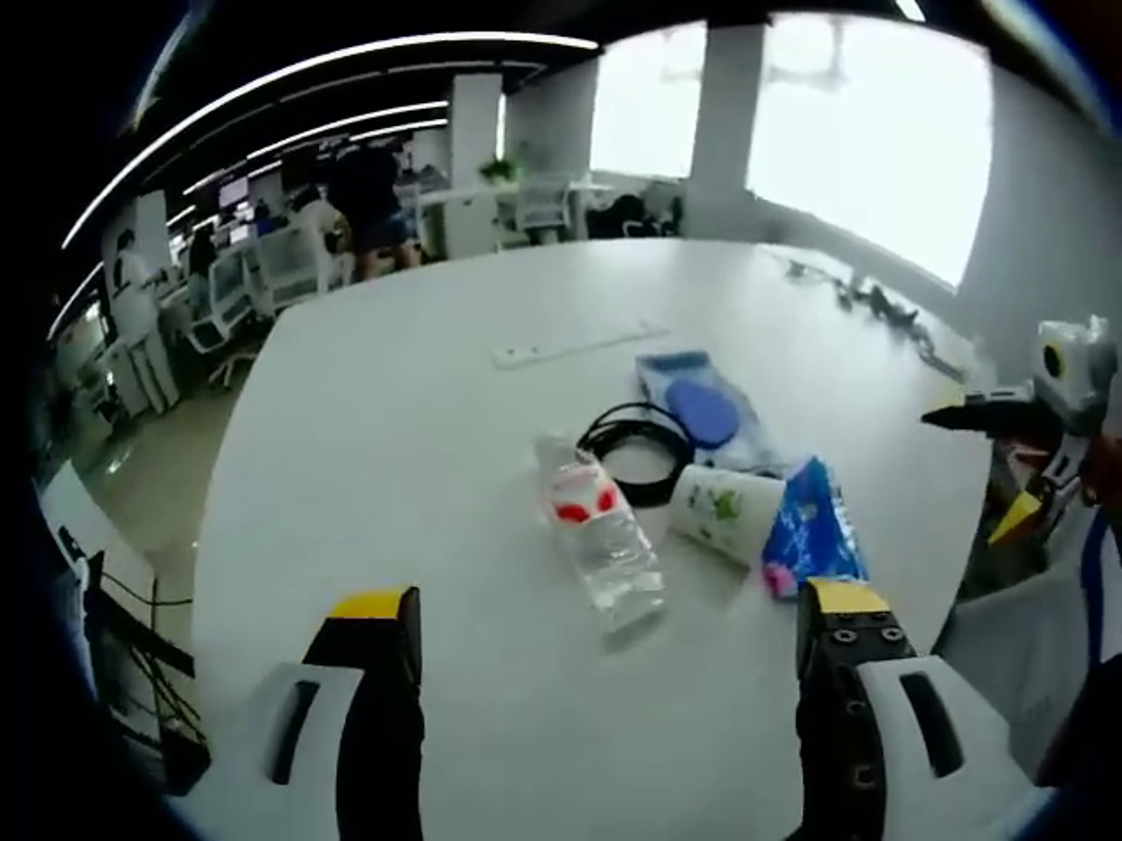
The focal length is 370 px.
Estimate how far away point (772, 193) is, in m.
2.071
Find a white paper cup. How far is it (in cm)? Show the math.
Location: (726, 508)
Endpoints: (710, 547), (735, 473)
Size in the image = sqrt((735 - 710)^2 + (547 - 473)^2) = 78 px
Actual size ≈ 6.0 cm
Distance from the camera = focal length * actual size / size in the image = 370 * 6.0 / 78 = 28.5 cm
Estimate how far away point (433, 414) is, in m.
0.400
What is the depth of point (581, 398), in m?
0.436
